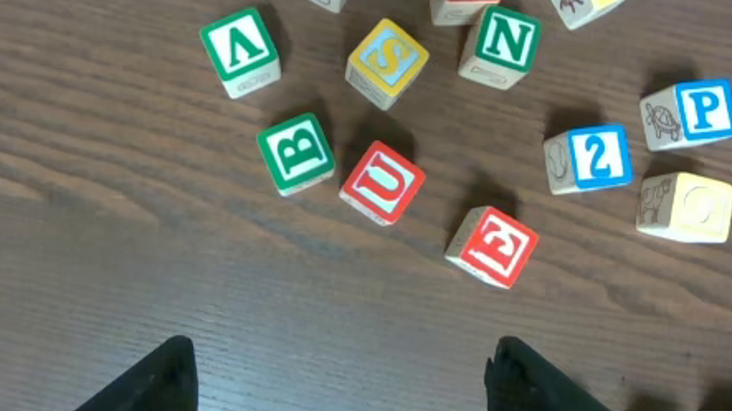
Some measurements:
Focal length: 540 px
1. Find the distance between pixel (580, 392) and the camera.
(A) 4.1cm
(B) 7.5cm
B
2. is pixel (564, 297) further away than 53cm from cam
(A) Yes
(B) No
B
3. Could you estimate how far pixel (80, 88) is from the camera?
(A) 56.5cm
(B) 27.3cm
B
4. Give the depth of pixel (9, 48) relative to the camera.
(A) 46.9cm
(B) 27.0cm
B
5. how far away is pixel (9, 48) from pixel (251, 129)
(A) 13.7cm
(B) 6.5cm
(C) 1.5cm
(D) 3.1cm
A
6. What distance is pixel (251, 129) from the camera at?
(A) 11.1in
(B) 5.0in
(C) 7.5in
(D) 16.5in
A
